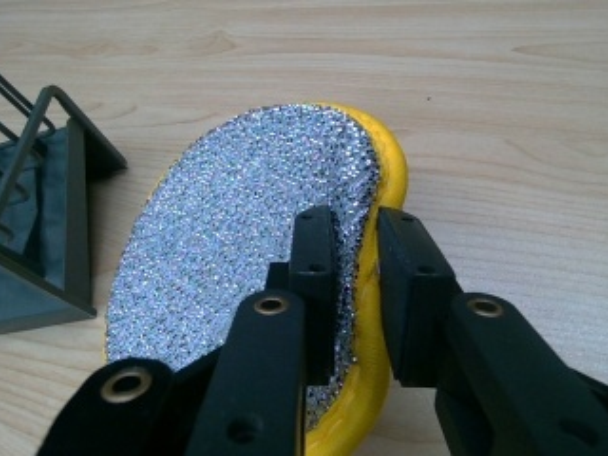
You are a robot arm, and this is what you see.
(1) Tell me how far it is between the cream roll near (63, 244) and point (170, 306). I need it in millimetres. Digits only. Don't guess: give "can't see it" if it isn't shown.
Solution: can't see it
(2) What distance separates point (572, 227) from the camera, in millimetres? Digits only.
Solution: 152
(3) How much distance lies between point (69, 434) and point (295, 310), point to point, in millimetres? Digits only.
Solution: 35
